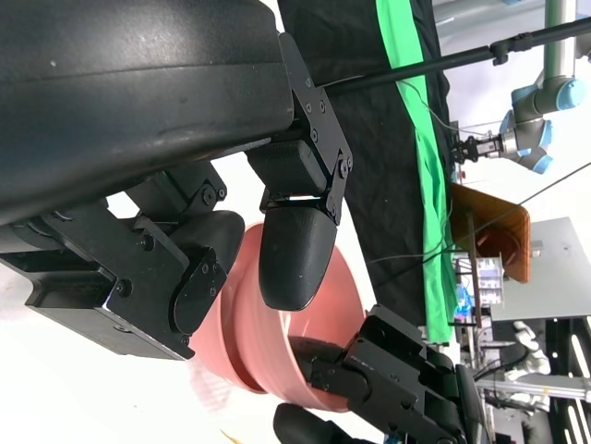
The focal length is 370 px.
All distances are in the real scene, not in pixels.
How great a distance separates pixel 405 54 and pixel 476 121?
4.946 feet

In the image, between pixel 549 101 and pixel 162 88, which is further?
pixel 549 101

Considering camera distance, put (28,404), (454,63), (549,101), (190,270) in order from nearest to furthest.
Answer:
(190,270), (28,404), (454,63), (549,101)

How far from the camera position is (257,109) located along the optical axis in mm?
85

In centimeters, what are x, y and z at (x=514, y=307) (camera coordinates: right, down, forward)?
(81.0, 32.4, 137.4)

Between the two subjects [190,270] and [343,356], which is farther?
[343,356]

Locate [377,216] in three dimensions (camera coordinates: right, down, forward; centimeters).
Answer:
(19.4, -1.3, 93.0)

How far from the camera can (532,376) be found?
2698mm

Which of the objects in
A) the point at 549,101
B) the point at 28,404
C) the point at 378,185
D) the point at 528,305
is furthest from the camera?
the point at 528,305

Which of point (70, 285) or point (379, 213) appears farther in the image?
point (379, 213)

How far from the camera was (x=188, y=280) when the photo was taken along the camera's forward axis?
9.8 cm

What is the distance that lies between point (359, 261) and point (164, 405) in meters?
0.480

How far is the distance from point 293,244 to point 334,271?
15.7 centimetres

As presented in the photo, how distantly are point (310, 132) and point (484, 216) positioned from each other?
45.34 inches

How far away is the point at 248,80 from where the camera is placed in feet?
0.268

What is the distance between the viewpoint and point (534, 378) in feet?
8.828

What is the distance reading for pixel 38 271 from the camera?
0.081 metres

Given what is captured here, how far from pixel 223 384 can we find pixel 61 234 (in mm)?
270

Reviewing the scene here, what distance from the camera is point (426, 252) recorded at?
95.6 cm

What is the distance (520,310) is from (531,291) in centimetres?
10.1

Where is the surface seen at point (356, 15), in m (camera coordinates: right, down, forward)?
(0.101, -0.371, 0.653)

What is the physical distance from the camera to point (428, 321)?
1077 mm

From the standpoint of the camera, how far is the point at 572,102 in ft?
3.283
